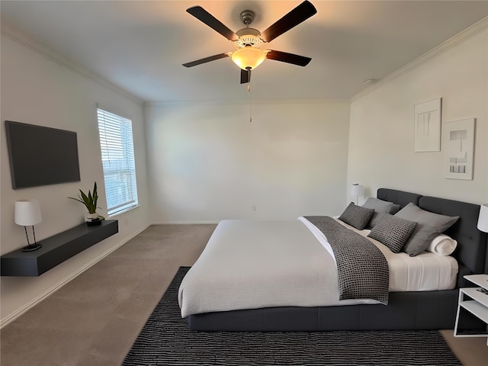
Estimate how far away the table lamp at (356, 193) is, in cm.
383.6
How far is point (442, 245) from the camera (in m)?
2.01
